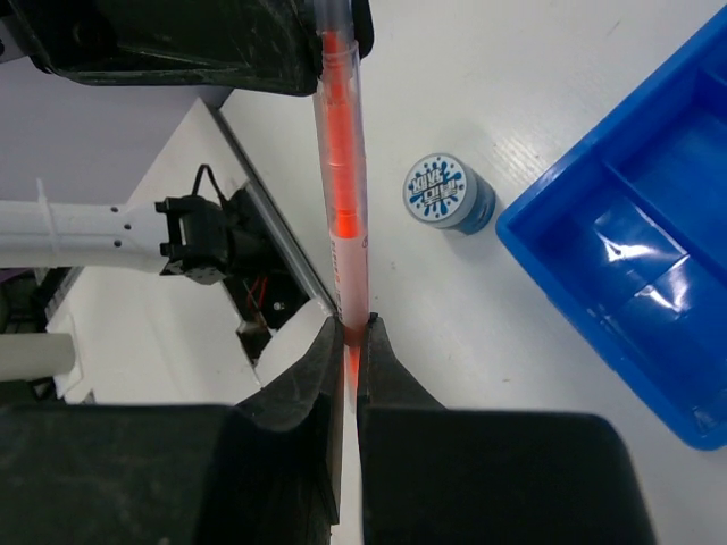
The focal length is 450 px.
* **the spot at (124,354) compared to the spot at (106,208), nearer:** spot at (106,208)
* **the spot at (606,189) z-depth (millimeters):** 376
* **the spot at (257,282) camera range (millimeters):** 584
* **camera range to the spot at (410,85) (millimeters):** 496
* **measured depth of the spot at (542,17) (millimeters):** 423
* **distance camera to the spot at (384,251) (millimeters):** 493
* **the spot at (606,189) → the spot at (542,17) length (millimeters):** 183
